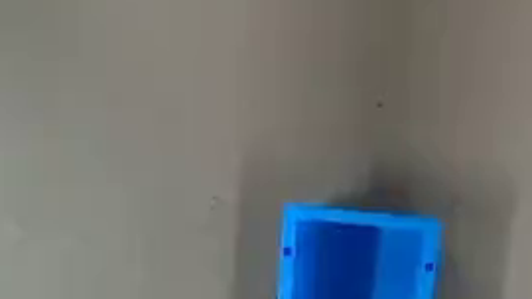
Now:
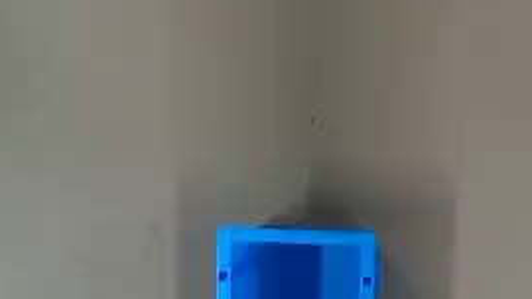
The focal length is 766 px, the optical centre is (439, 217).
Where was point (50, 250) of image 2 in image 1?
[111, 216]
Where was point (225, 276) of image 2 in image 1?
[289, 254]
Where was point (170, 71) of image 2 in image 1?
[243, 47]
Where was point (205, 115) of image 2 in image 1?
[275, 92]
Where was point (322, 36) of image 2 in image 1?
[395, 23]
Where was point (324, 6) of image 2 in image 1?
out of view
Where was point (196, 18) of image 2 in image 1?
out of view
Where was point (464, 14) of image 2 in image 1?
out of view
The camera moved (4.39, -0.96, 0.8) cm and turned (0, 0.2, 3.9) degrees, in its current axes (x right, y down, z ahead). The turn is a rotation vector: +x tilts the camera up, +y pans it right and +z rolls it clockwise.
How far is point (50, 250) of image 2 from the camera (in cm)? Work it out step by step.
Same point in image 1: (111, 216)
Lens distortion: small
Without the rotation = (111, 216) rotated by (0, -0.2, -3.9) degrees = (109, 238)
Disparity in x = 109 - 50 = 59 px
Pixels from centre = 109 - 439 = -330 px
Depth = (focal length * move right - pixels from centre * move ahead) / disparity = (766 * 4.39 - (-330) * 0.8) / 59 = (3362.74 - (-264)) / 59 = 3626.74 / 59 = 61.5 cm
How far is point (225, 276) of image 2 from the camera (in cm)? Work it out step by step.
Same point in image 1: (289, 254)
Lens distortion: small
Without the rotation = (289, 254) rotated by (0, -0.2, -3.9) degrees = (289, 264)
Disparity in x = 289 - 225 = 64 px
Pixels from centre = 289 - 439 = -150 px
Depth = (focal length * move right - pixels from centre * move ahead) / disparity = (766 * 4.39 - (-150) * 0.8) / 64 = (3362.74 - (-120)) / 64 = 3482.74 / 64 = 54.4 cm
